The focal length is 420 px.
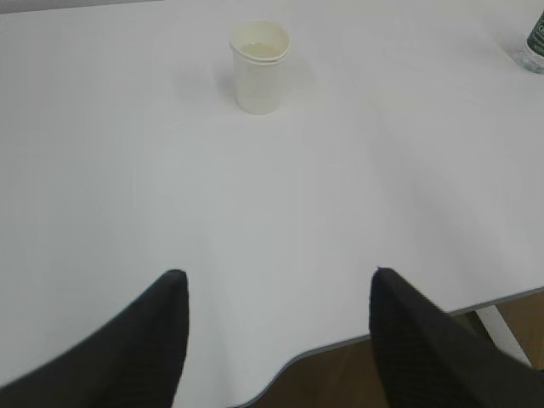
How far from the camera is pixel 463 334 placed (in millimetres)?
84

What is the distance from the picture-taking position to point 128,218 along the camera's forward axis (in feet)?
1.337

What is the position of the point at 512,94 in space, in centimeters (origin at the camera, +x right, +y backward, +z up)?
(31.4, -55.1, 12.4)

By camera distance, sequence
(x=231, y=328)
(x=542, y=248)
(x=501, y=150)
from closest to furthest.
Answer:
(x=231, y=328), (x=542, y=248), (x=501, y=150)

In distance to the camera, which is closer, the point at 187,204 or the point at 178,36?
the point at 187,204

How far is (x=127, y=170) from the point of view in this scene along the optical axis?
0.443 metres

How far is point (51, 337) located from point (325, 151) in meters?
0.316

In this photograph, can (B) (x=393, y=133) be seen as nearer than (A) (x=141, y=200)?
No

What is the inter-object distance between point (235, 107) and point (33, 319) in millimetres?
306

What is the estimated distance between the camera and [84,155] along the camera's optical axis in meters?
0.453

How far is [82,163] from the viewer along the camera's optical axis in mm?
446

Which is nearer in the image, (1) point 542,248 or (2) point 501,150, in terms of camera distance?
(1) point 542,248

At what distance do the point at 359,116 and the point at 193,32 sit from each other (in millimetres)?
274

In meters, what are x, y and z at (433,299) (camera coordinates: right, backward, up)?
(0.142, -0.371, -0.097)

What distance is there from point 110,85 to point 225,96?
0.471 feet

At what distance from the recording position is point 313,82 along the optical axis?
0.547 meters

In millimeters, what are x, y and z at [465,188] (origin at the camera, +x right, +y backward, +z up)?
(207, -450, 2)

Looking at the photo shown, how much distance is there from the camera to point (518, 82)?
0.567 meters

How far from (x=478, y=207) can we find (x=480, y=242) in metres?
0.043

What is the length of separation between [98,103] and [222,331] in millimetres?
318

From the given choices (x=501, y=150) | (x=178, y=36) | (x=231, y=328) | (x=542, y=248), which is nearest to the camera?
(x=231, y=328)

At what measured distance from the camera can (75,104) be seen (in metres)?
0.501

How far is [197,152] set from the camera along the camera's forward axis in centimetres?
46.4
